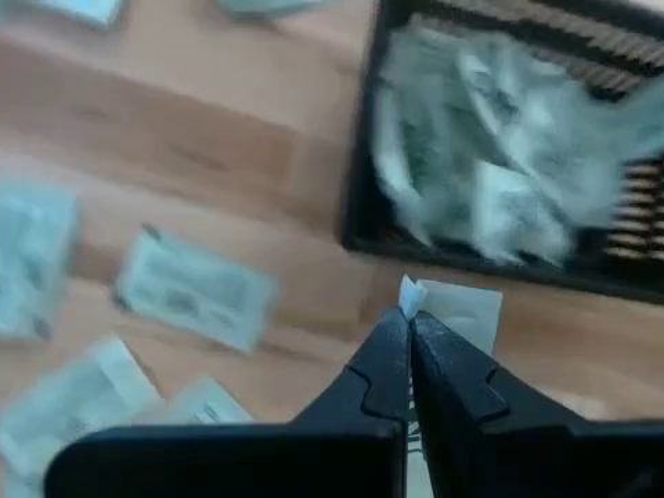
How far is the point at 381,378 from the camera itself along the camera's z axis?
7.0cm

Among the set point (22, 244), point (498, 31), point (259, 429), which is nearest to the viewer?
point (259, 429)

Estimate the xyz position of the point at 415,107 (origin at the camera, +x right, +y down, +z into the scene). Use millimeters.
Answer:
(33, -56, 174)

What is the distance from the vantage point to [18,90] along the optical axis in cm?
19.9

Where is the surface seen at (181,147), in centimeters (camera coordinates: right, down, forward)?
(-6.6, -4.5, 20.6)

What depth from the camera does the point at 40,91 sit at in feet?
0.655

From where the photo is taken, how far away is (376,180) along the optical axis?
0.173 metres

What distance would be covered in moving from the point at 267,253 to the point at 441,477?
0.491ft

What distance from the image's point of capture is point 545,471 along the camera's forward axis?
0.128ft

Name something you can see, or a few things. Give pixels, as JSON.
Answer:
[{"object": "sachet", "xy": [454, 311]}]

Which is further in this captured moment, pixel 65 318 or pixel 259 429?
pixel 65 318

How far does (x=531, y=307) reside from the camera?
0.743 ft

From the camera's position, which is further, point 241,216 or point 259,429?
point 241,216

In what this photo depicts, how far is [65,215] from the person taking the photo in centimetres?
20.2

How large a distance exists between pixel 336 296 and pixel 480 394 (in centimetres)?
15.3

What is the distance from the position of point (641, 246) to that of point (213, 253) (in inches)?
7.63

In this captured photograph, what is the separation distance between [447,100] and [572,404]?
0.570 ft

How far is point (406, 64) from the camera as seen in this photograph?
0.564 ft
